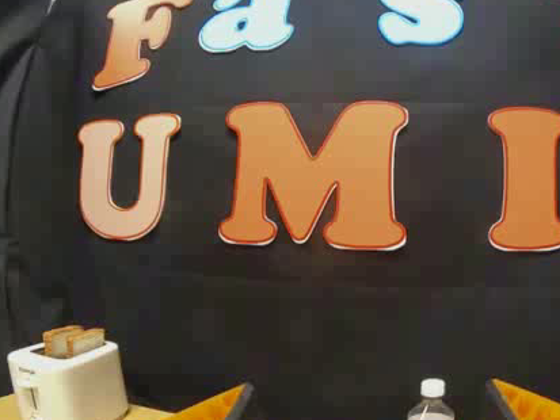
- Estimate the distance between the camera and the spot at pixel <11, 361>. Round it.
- 53 cm
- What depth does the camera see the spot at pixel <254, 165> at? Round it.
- 79 cm
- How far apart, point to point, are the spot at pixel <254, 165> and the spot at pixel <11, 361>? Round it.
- 55 cm
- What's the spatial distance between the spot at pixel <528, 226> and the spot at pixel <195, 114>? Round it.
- 65 cm
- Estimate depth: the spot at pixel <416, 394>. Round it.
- 67 cm
